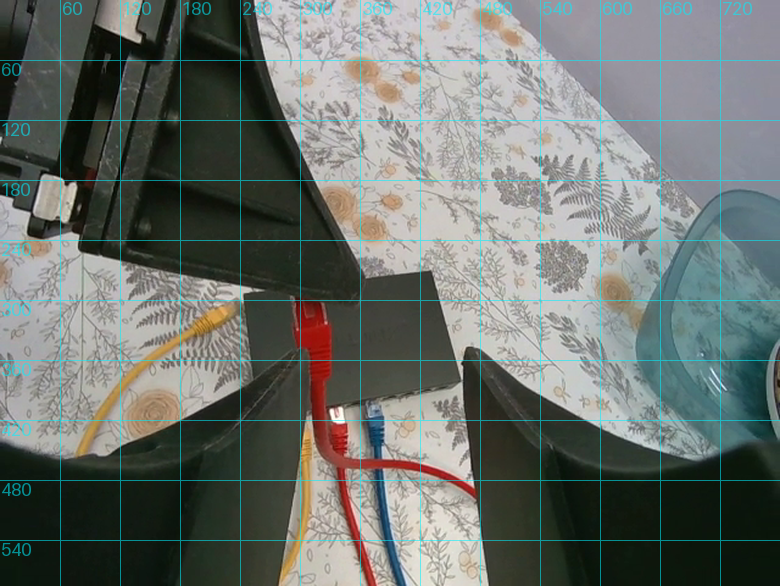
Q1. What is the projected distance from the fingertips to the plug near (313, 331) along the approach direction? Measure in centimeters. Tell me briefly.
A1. Estimated 1.9 centimeters.

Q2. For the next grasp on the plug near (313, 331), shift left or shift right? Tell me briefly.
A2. Left!

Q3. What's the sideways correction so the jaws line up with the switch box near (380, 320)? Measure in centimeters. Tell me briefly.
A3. Approximately 0.7 centimeters to the left.

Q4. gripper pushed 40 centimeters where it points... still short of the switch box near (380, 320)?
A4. No.

